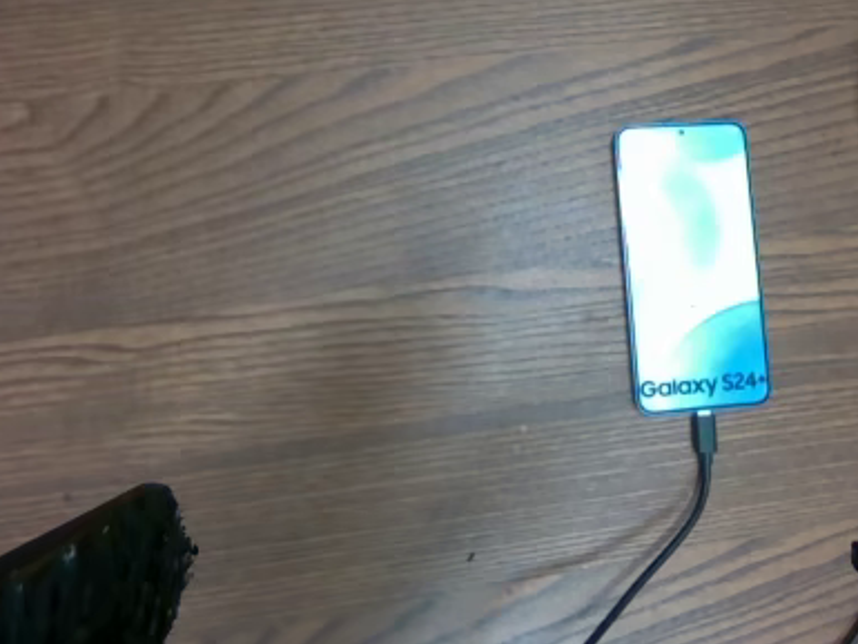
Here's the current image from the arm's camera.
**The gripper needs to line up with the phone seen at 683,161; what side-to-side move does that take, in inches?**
Should be 3.1 inches to the right.

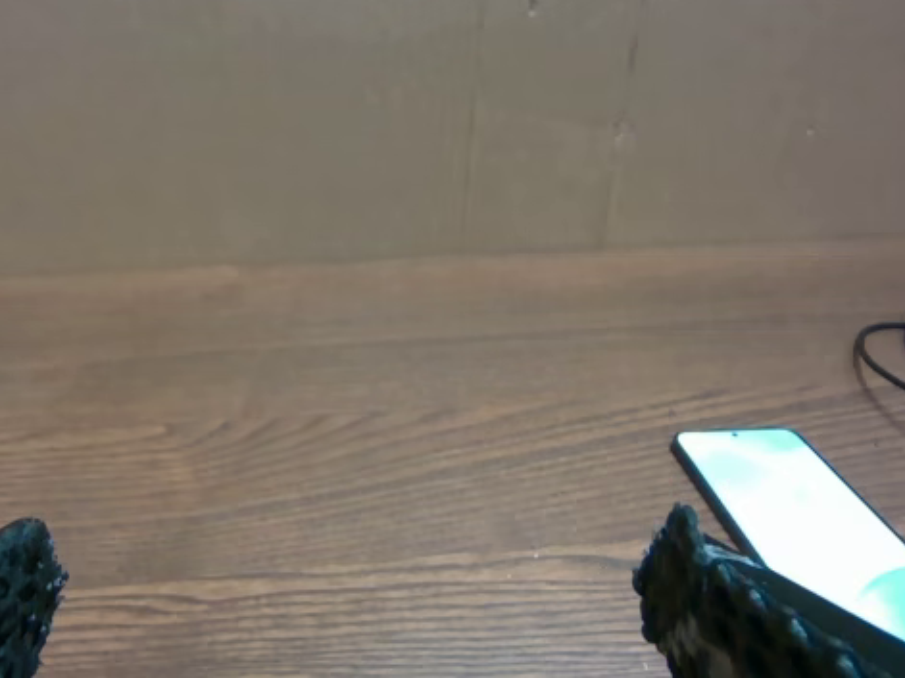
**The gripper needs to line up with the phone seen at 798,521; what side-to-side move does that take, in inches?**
Should be 8.6 inches to the right.

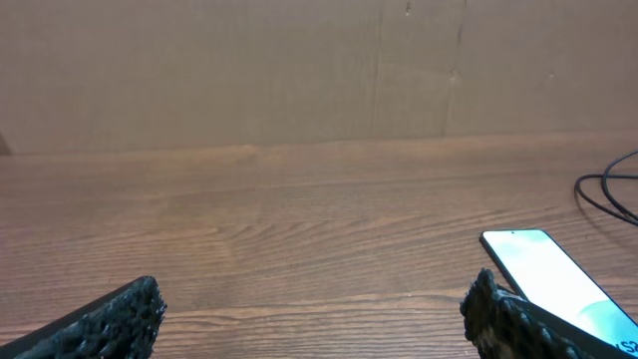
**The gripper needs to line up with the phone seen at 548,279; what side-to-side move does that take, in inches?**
Should be 8.7 inches to the right.

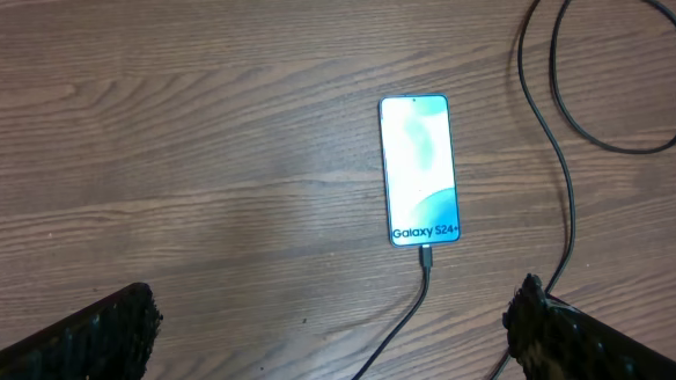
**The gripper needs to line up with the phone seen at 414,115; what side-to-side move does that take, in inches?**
Should be 3.1 inches to the right.

